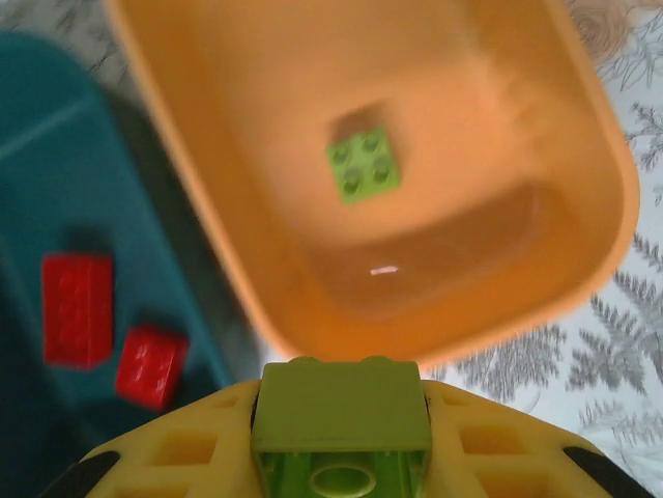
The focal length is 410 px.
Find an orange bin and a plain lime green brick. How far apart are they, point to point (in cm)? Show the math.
Orange bin: at (508, 222), depth ≈ 21.5 cm
Plain lime green brick: at (342, 430), depth ≈ 6.3 cm
Offset in the image plane ≈ 10.1 cm
Depth offset = 21.5 - 6.3 = 15.2 cm
Distance = sqrt(offset in the image plane^2 + depth offset^2) = sqrt(10.1^2 + 15.2^2) = 18.2 cm
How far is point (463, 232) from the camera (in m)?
0.22
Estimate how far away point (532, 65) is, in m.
0.18
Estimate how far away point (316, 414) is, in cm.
6.5
